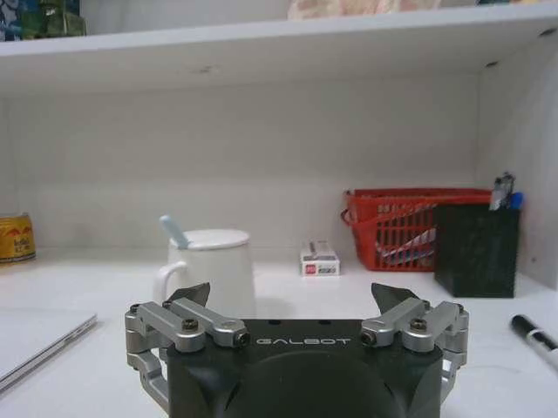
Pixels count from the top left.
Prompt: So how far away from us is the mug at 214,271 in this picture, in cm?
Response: 32.1 centimetres

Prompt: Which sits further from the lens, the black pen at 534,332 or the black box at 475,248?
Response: the black box

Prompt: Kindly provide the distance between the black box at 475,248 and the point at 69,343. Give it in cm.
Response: 46.5 centimetres

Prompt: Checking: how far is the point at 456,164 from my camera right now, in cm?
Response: 64.0 centimetres

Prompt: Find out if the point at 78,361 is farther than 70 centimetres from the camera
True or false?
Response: false

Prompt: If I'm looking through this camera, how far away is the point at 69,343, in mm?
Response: 340 millimetres

